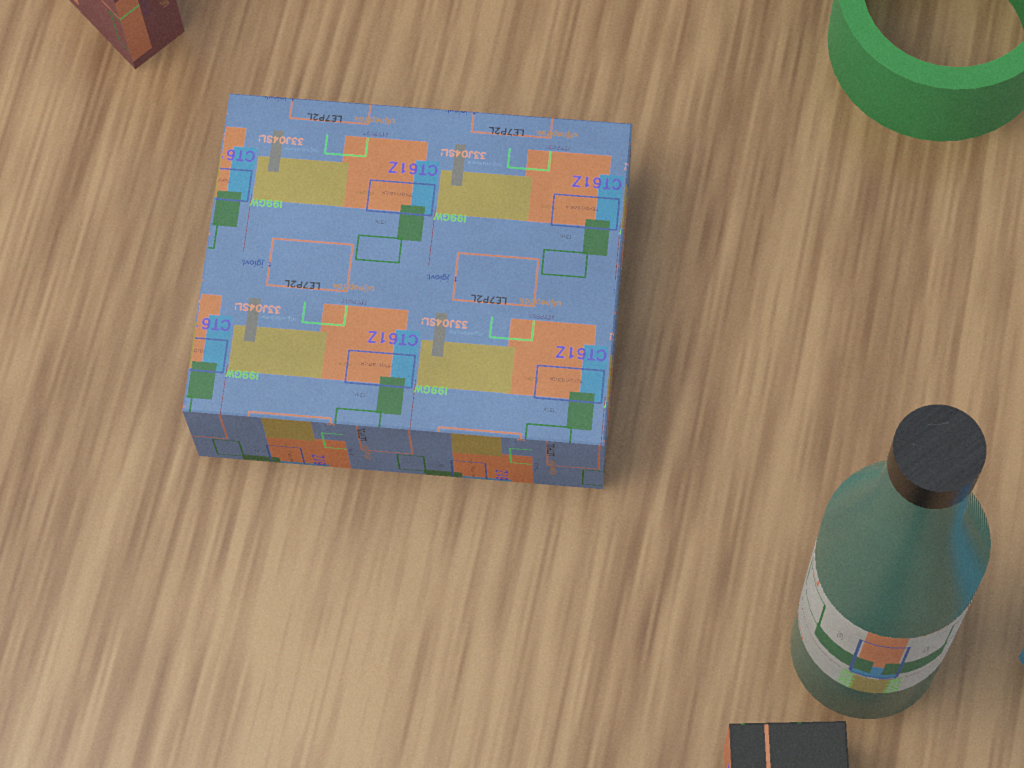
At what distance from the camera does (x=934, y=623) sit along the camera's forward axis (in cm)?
94.7

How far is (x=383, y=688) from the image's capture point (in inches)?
42.27

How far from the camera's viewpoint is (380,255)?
1084mm

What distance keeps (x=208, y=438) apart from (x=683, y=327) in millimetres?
204

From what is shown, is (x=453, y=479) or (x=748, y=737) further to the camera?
(x=453, y=479)

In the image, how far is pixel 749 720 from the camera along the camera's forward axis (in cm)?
106.6

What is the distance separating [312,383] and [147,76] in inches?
7.59

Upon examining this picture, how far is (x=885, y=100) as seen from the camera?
114.1 cm

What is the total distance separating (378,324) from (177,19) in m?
0.191

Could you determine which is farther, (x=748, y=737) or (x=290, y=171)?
(x=290, y=171)

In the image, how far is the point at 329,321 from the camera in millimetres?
1074

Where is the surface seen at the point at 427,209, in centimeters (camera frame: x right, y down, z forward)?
(-3.4, -7.1, 109.1)

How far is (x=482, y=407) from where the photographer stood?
1.059m

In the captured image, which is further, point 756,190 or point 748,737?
point 756,190

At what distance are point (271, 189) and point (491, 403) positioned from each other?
13.0cm

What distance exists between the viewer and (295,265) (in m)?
1.083

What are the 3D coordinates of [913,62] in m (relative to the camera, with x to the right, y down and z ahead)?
(0.167, -0.134, 1.118)
